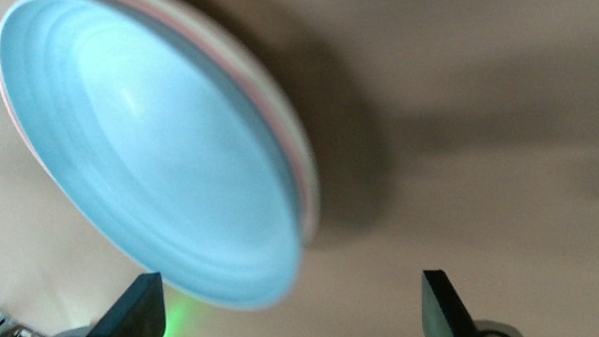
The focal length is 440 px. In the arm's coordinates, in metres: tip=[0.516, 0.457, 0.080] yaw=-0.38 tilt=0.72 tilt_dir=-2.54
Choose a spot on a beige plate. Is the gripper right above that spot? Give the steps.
Beige plate: pixel (311, 190)
Spot straight below the gripper: (369, 145)
Gap right in the picture ≈ -0.021 m
Gap up in the picture ≈ -0.018 m
Picture right, in the arm's axes = (cos(yaw), sin(yaw)) = (cos(-0.38), sin(-0.38)) = (0.929, -0.371)
Picture up, in the arm's axes = (-sin(yaw), cos(yaw)) = (0.371, 0.929)
Move = gap right × picture right + gap up × picture up = -0.021 × (0.929, -0.371) + (-0.018) × (0.371, 0.929) = (-0.026, -0.009) m
Target = tip + move = (0.516, 0.457) + (-0.026, -0.009) = (0.490, 0.448) m
Distance to move = √((-0.026)² + (-0.009)²) = 0.028 m
Lined up (within 0.02 m)? 0.028 ≥ 0.02, so no
